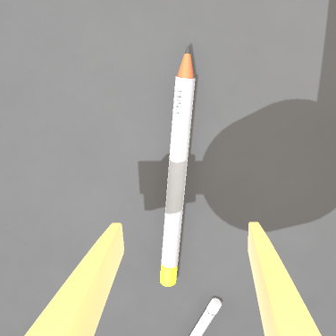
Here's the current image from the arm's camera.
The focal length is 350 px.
Move the end effector until it points at the pen near <177, 169> — how far in each direction, sideways and vertical?
Answer: Left: 0.5 centimetres / up: 2.5 centimetres.
How far is the pencil near <197, 332> from me, looking through this camera?
Answer: 22.4 centimetres.
You're looking through the wrist camera. How would you move to aim straight at the pencil near <197, 332>?
Answer: Right: 0.5 centimetres / down: 8.9 centimetres.
How far forward along the approach axis does the pen near <177, 169> sit relative to the gripper's fingertips?
Answer: 2.7 centimetres.
